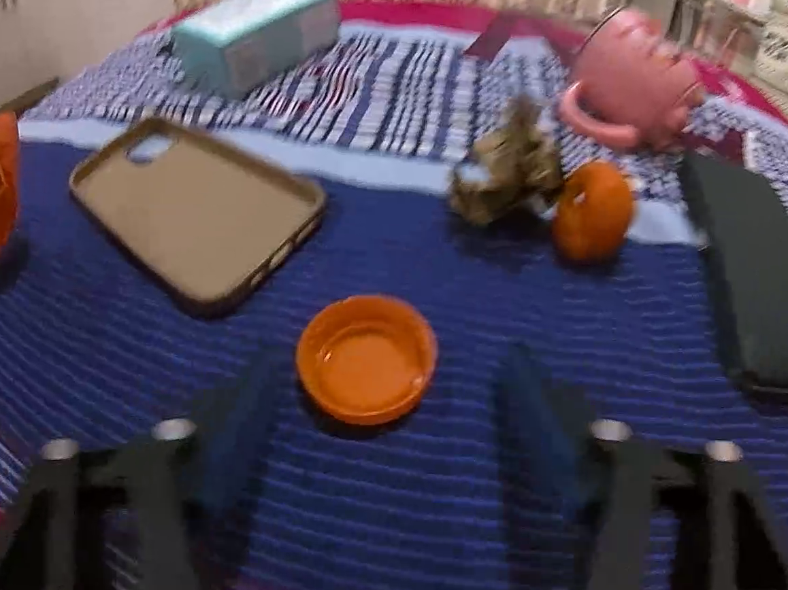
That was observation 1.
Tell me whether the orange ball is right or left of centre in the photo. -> Right
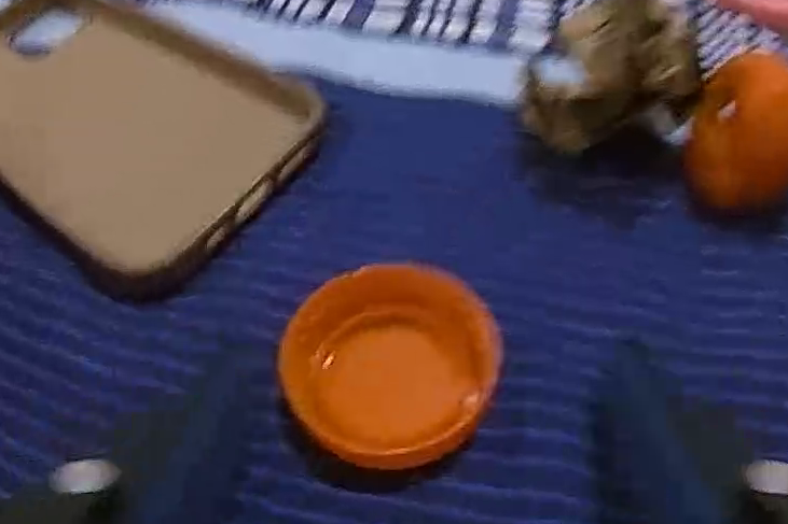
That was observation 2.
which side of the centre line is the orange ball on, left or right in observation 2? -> Right
